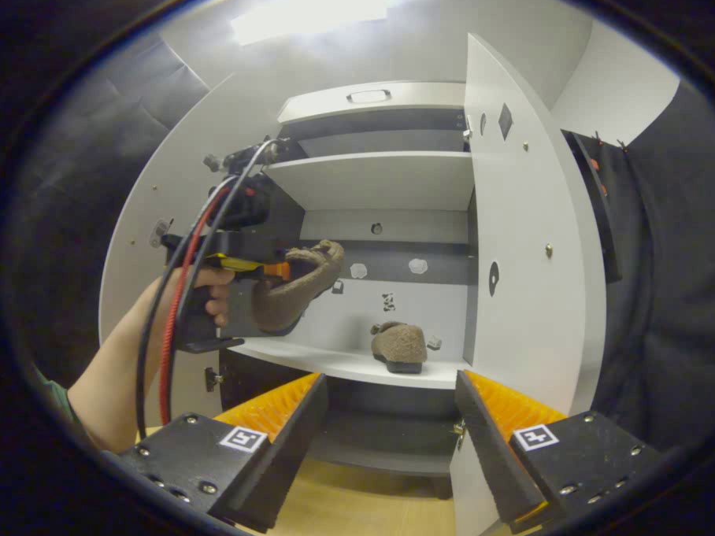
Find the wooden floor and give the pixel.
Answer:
[358,519]

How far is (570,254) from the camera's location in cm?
9.6

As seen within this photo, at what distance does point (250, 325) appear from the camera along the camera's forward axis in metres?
0.571

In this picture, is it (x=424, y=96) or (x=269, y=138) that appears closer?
(x=424, y=96)

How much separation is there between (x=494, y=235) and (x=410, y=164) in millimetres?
308

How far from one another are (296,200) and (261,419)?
2.353ft

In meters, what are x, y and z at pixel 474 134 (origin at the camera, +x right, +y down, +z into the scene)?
(0.196, -0.272, 0.351)

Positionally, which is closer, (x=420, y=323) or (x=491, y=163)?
(x=491, y=163)

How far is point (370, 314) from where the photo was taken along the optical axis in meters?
0.646

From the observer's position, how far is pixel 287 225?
70.1 centimetres

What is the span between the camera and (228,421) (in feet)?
0.263

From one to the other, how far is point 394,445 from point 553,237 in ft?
1.608

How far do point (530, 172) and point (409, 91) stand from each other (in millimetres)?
542

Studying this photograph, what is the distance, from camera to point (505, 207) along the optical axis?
8.53 inches

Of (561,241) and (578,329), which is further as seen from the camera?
(561,241)

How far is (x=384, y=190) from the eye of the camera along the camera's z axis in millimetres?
606

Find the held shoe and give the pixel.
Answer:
(295, 286)

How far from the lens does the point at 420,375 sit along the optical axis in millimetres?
375

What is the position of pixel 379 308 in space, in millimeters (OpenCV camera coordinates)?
(55, 118, 644)
